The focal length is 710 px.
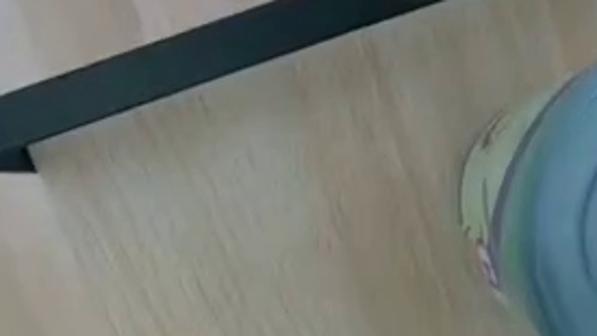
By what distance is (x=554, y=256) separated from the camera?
0.339 ft

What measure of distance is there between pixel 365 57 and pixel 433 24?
19 mm

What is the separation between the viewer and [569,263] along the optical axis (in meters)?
0.104

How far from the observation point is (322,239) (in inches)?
7.14

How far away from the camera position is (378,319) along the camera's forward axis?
180 mm

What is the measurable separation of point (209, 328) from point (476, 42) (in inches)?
3.94

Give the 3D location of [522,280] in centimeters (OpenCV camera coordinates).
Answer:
(3.5, 1.7, 10.5)

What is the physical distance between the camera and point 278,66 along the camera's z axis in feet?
0.601

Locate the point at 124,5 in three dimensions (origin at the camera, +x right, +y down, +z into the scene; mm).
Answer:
(-73, -70, 337)

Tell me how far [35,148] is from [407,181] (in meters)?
0.092

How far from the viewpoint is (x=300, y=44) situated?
0.501ft

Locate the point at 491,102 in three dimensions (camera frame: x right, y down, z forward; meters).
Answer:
(0.050, -0.017, 0.178)

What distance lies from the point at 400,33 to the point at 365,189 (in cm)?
4.0

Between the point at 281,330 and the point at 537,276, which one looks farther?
the point at 281,330

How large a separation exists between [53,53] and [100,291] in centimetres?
18.2

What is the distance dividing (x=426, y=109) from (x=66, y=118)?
0.272 feet

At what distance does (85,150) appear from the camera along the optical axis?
0.615 feet

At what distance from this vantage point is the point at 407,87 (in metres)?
0.180

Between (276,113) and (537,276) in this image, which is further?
(276,113)

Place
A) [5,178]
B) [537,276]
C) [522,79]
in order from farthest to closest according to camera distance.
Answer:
1. [5,178]
2. [522,79]
3. [537,276]

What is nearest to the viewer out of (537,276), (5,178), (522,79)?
(537,276)

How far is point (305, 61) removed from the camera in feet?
0.599
